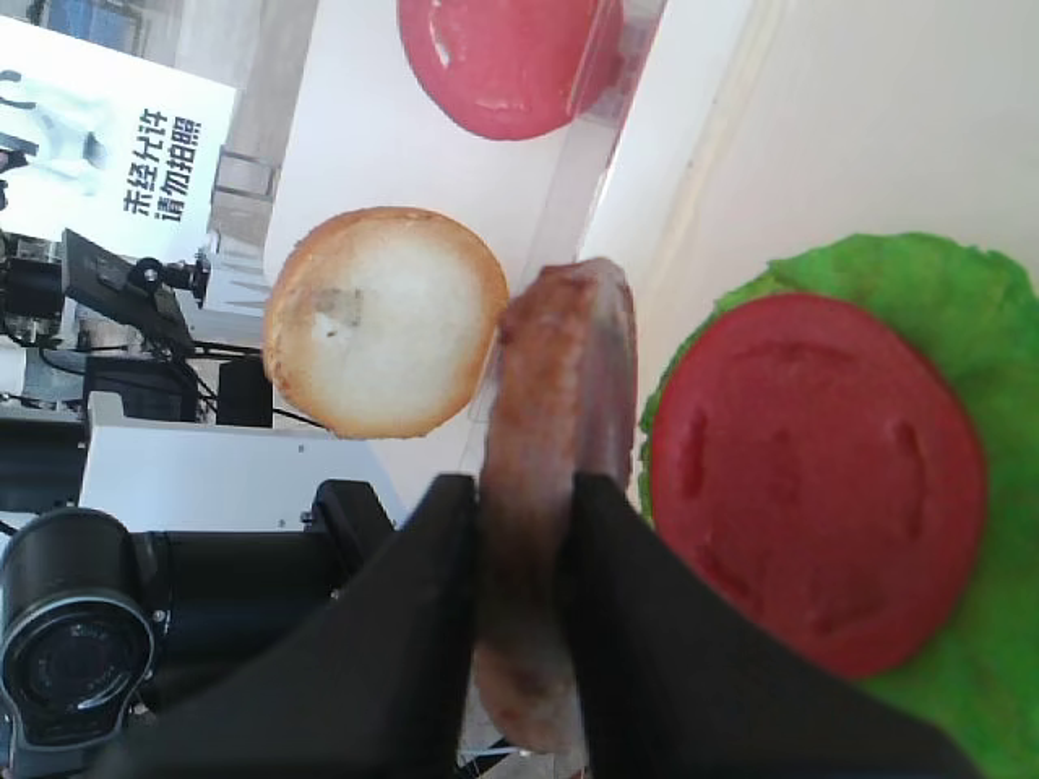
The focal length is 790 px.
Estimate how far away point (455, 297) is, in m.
0.309
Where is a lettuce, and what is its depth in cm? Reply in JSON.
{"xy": [958, 301], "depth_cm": 15.7}
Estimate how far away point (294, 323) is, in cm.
28.3
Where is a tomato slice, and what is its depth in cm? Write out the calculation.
Pixel: (817, 479)
Edge pixels: (685, 356), (959, 595)
Size in pixels = sqrt((959 - 685)**2 + (595 - 356)**2) = 364 px
Real size ~ 8.2 cm
Distance = focal length * real size / size in pixels = 790 * 8.2 / 364 = 17.8 cm
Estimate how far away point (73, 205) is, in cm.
259.4
